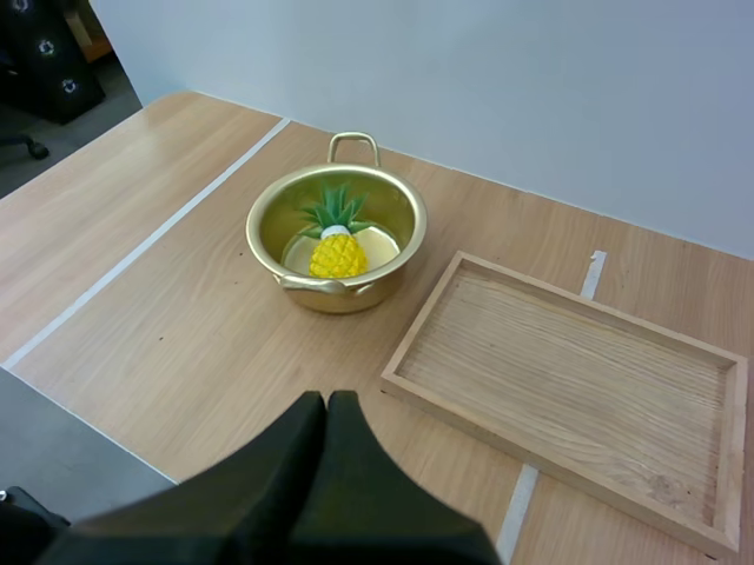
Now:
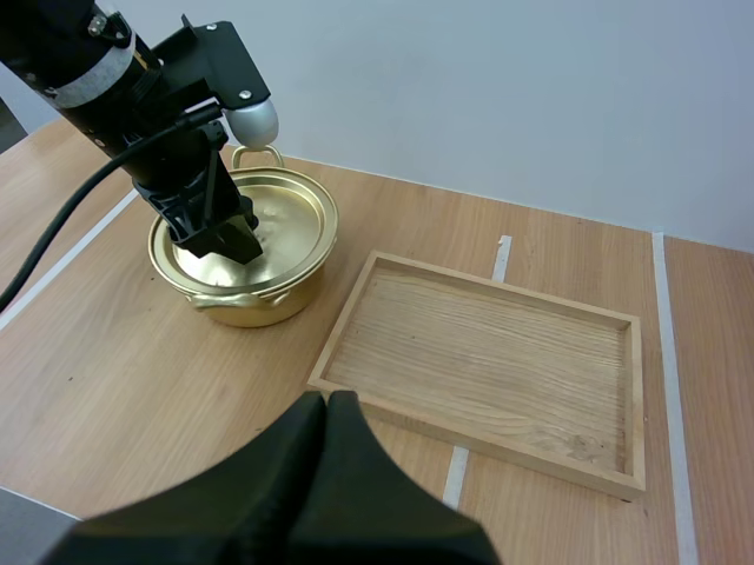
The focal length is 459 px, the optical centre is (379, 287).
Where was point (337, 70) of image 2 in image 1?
[443, 63]
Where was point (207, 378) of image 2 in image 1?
[284, 357]
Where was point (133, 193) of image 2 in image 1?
[232, 169]
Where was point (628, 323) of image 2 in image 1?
[733, 362]
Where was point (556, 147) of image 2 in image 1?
[671, 163]
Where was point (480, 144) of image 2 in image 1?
[584, 152]
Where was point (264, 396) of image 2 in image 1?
[336, 382]
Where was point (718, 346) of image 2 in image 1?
out of view
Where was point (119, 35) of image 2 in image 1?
moved
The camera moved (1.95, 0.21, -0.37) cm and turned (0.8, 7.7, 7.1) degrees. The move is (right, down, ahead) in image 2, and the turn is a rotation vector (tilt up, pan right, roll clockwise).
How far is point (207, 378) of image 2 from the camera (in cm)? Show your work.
Same point in image 1: (284, 357)
Lens distortion: small
Without the rotation = (284, 357) rotated by (-0.8, -7.7, -7.1) degrees = (228, 382)
Shift in x = 228 - 207 = 21 px
Pixels from centre = 228 - 379 = -151 px
Depth = (focal length * move right - pixels from centre * move ahead) / shift = (459 * 1.95 - (-151) * (-0.37)) / 21 = (895.05 - 55.87) / 21 = 839.18 / 21 = 40.0 cm
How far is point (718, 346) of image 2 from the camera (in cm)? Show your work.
Same point in image 1: out of view, so can't triangulate
Estimated depth: about 42.2 cm
